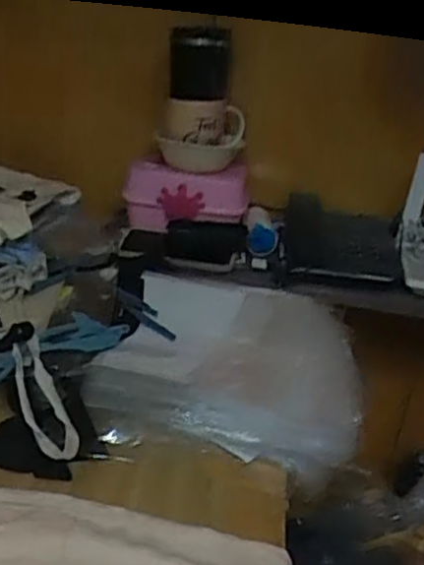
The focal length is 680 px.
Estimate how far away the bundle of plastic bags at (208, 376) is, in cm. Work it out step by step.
Endpoints: (92, 362), (359, 429)
Actual size ≈ 30.8 cm
Size in pixels = √((359 − 92)² + (429 − 362)²) = 275 px
Depth = focal length × actual size / size in pixels = 680 × 30.8 / 275 = 76.2 cm
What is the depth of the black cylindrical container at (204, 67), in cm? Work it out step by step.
Endpoints: (200, 25), (200, 100)
Actual size ≈ 10.3 cm
Size in pixels = 100 − 25 = 75 px
Depth = focal length × actual size / size in pixels = 680 × 10.3 / 75 = 93.4 cm
